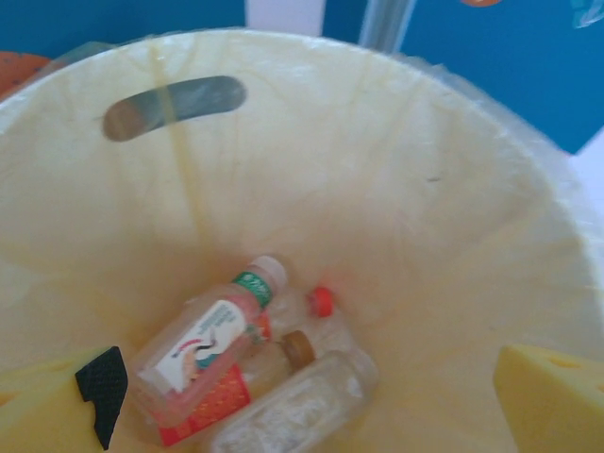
1. Compare the bin seen at (377, 142) with the point at (582, 310): which one is closer to the camera?
the point at (582, 310)
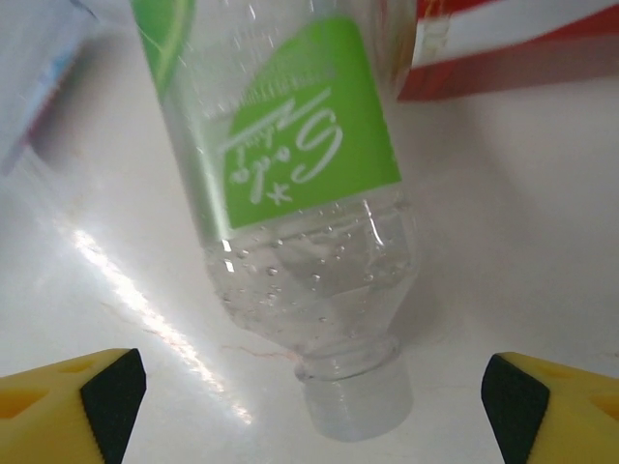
2. Compare the point at (217, 45) with the point at (178, 247): which one is closer to the camera?
the point at (217, 45)
